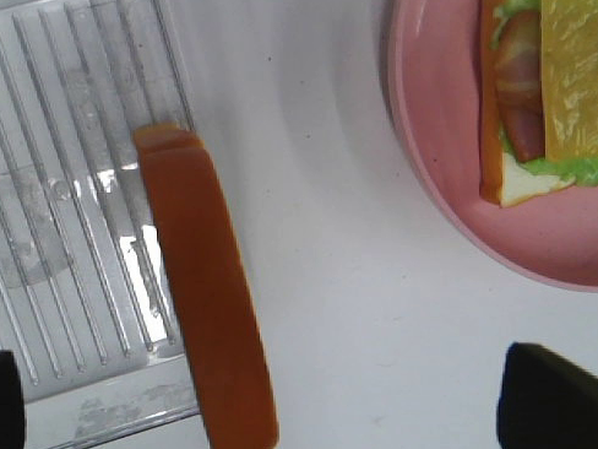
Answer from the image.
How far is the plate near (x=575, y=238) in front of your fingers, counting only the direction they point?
Approximately 17.5 centimeters.
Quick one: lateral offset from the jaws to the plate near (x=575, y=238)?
15.7 centimeters right.
